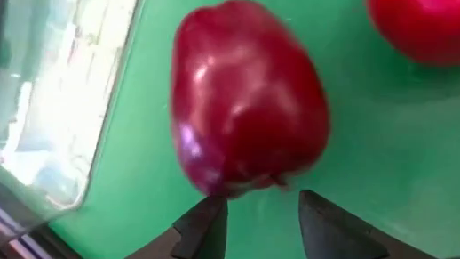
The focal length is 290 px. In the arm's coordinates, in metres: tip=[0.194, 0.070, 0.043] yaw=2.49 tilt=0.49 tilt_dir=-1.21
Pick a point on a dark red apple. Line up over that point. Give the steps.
Dark red apple: pixel (247, 93)
Where the gripper would land: (298, 181)
Offset right in the picture ≈ -0.002 m
Offset up in the picture ≈ 0.041 m
Picture right, in the arm's axes = (cos(yaw), sin(yaw)) = (cos(2.49), sin(2.49)) = (-0.795, 0.606)
Picture up, in the arm's axes = (-sin(yaw), cos(yaw)) = (-0.606, -0.795)
Move = offset right · picture right + offset up · picture up = -0.002 · (-0.795, 0.606) + 0.041 · (-0.606, -0.795) = (-0.023, -0.034) m
Target = tip + move = (0.194, 0.070) + (-0.023, -0.034) = (0.171, 0.036) m
Distance to move = √((-0.023)² + (-0.034)²) = 0.041 m
Lined up to begin with (within 0.02 m)? 0.041 ≥ 0.02, so no
